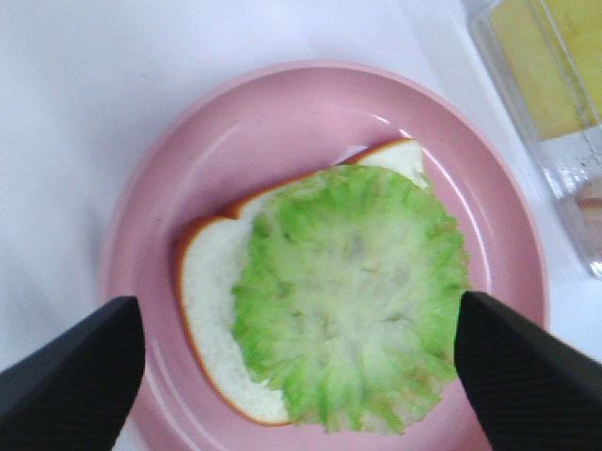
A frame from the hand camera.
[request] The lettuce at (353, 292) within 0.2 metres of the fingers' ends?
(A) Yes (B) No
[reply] A
